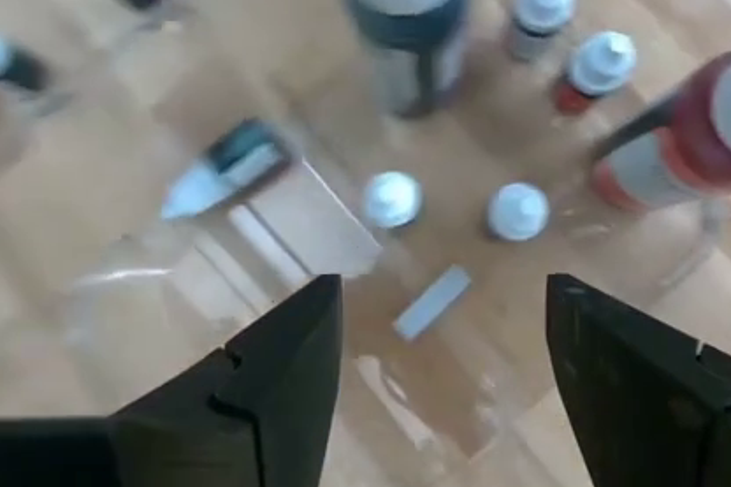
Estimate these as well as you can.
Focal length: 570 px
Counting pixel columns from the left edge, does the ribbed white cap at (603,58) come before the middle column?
No

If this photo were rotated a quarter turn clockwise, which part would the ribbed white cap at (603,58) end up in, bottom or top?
Bottom

